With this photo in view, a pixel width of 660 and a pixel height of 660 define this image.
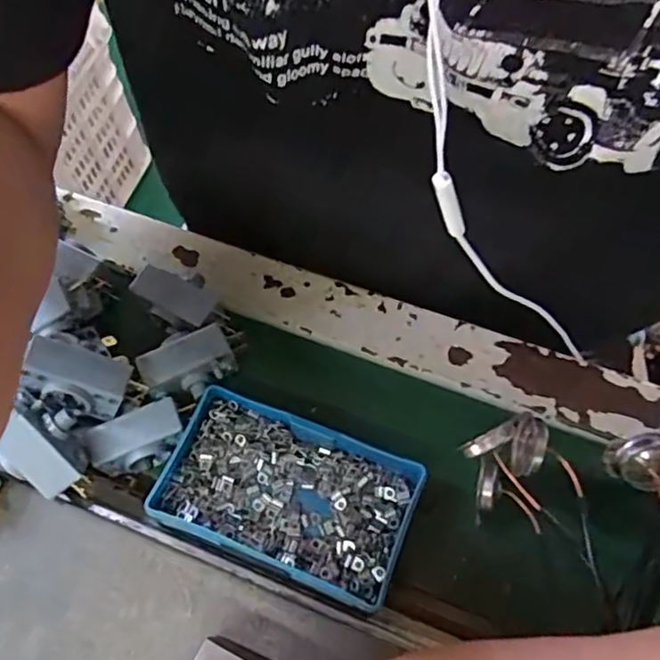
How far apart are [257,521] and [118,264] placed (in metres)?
0.171

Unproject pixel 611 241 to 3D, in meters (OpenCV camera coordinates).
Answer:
(0.127, -0.039, 0.294)

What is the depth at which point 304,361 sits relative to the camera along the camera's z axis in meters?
0.358

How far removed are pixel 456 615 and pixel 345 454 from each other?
0.295 feet

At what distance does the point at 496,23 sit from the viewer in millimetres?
211

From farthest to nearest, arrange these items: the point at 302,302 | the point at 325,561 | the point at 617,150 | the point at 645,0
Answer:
the point at 302,302
the point at 325,561
the point at 617,150
the point at 645,0

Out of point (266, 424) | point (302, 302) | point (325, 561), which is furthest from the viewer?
point (302, 302)

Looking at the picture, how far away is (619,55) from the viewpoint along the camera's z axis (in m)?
0.210

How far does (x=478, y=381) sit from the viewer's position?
1.082ft

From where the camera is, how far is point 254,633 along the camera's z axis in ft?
0.826

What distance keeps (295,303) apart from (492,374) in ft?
0.372

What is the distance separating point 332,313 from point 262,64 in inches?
5.51

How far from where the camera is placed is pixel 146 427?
11.74 inches

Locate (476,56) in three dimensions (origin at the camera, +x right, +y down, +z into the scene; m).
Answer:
(0.049, -0.093, 0.223)

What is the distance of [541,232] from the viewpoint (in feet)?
1.029

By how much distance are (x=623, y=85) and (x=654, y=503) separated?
18.9 cm

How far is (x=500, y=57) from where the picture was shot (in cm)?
22.1

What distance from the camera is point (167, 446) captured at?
0.307 metres

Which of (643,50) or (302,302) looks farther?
(302,302)

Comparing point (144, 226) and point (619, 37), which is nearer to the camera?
point (619, 37)

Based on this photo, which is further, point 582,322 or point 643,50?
point 582,322

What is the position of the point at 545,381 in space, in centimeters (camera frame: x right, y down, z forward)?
(11.1, 2.7, 32.8)

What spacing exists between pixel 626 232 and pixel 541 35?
0.358 ft
